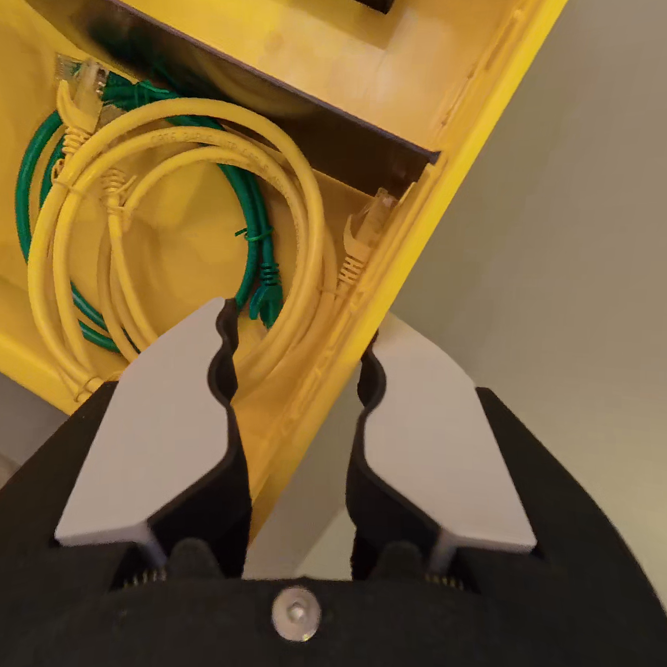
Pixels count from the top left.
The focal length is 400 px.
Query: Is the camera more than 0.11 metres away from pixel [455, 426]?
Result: no
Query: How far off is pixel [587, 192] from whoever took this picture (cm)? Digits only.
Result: 19.2
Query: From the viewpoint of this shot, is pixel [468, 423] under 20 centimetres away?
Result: yes
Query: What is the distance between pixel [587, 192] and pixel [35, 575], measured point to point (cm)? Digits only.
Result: 22.9
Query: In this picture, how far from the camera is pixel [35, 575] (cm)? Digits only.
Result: 5.2
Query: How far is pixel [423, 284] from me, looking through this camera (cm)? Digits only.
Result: 19.8
